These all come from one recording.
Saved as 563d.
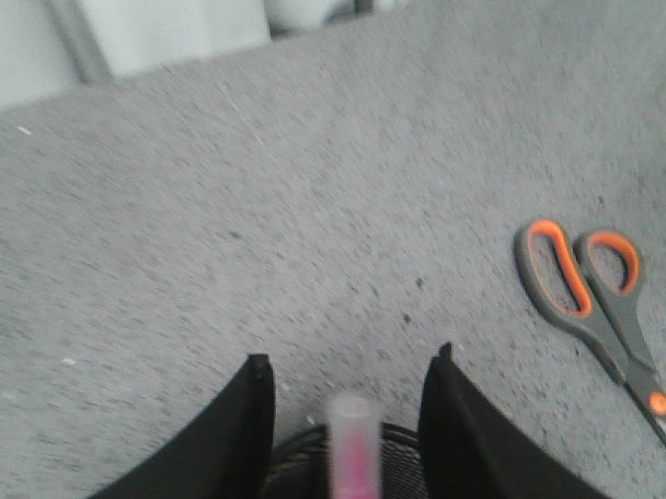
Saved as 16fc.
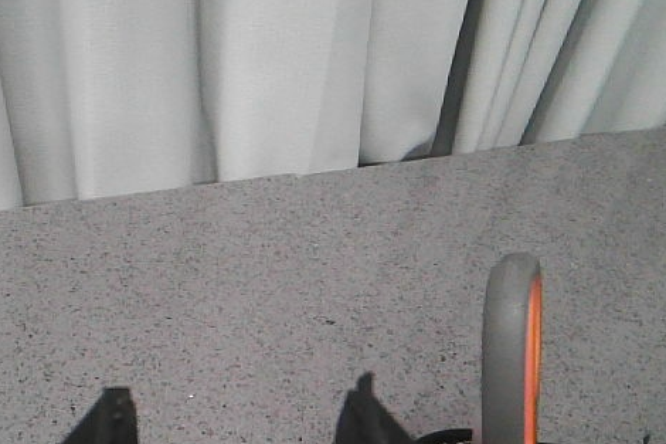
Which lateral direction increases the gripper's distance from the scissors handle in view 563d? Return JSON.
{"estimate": "left"}
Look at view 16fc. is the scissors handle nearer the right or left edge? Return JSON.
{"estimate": "right"}
